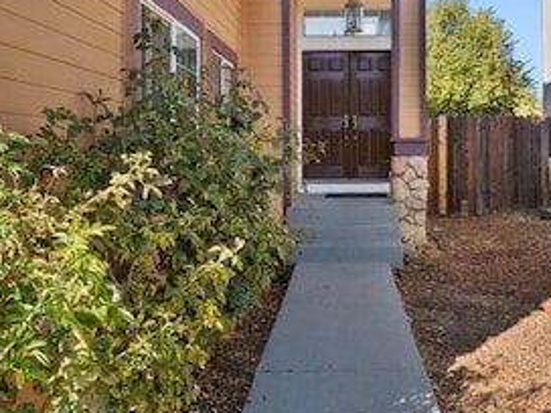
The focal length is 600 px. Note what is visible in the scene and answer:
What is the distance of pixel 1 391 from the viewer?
165cm

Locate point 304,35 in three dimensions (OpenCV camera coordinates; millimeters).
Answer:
(489, -2718, 9184)

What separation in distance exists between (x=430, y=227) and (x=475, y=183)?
1731 millimetres

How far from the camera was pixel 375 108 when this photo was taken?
29.7 feet

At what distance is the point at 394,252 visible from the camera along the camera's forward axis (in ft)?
21.6

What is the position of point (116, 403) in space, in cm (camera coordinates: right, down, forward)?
(-50, 63, 210)

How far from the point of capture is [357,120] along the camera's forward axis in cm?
907

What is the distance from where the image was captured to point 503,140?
10.3 metres

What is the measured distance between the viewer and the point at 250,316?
5.24m

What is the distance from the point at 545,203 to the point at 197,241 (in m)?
9.19

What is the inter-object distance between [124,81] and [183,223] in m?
1.65

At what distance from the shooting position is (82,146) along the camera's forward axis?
11.2 ft

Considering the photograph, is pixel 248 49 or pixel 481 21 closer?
pixel 248 49

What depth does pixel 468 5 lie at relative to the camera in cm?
2174

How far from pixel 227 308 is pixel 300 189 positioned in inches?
167

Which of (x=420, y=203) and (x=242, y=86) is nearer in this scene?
(x=242, y=86)

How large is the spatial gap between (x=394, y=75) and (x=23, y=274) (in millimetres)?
6295

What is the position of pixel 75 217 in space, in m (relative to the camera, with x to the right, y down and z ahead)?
(-0.56, 0.02, 1.78)

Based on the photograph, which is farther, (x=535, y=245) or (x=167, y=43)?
(x=535, y=245)

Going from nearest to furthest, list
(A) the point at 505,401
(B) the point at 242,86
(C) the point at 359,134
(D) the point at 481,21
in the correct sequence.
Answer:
1. (A) the point at 505,401
2. (B) the point at 242,86
3. (C) the point at 359,134
4. (D) the point at 481,21

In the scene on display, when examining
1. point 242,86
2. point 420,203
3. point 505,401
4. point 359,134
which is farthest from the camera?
point 359,134

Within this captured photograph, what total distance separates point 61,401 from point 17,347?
18 cm

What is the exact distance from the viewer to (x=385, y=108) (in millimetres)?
8994
